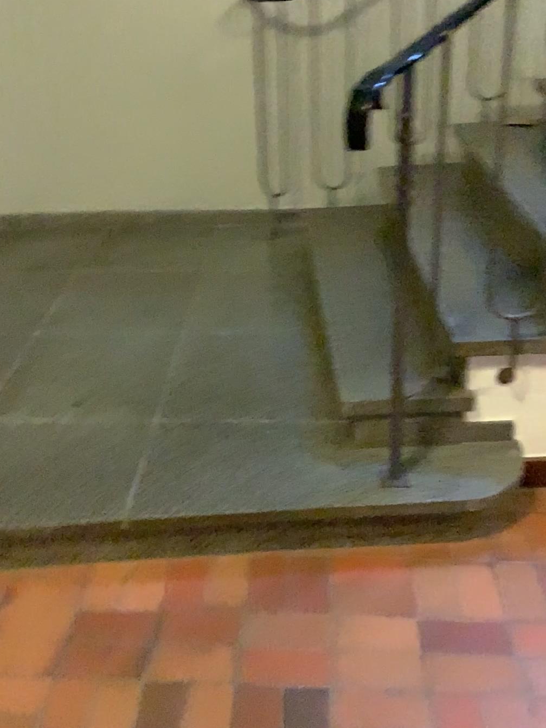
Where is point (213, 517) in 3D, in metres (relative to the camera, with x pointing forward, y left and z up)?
(2.26, 0.15, -0.39)

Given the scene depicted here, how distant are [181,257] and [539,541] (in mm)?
1990

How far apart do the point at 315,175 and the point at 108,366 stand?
1.59 meters

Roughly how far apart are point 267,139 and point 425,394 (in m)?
1.95

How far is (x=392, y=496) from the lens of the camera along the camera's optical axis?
7.39ft

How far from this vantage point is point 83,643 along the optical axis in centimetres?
205

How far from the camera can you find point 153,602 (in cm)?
216

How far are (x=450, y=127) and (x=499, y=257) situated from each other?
124cm

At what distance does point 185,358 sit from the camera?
9.55ft

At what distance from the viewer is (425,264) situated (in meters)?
2.05

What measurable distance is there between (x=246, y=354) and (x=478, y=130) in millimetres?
1501

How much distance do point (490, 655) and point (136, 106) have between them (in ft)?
9.29

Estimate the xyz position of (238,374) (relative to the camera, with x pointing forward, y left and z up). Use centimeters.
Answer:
(280, 11, -3)

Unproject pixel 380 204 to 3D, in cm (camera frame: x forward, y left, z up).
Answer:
(391, -49, 72)

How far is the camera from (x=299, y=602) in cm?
214

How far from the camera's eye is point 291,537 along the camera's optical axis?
2298 mm

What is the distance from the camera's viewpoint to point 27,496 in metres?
2.30

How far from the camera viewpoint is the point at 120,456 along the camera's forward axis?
8.00 feet
